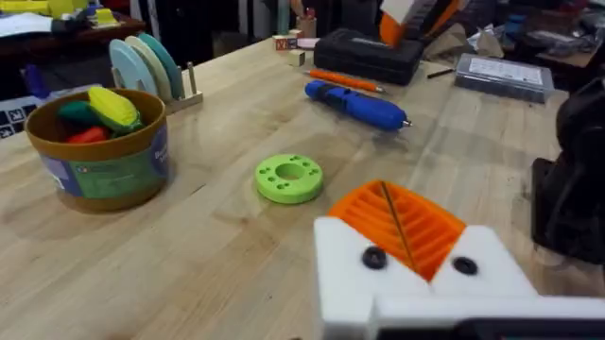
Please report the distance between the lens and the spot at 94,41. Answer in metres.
1.342 m.
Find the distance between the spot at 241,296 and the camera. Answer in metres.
0.321 m.
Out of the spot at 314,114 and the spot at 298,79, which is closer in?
The spot at 314,114.
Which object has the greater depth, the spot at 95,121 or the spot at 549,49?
The spot at 549,49.
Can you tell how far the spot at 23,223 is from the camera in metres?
0.378 m.
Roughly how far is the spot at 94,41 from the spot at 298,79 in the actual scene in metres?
1.033 m.
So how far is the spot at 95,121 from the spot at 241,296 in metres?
0.279 m.
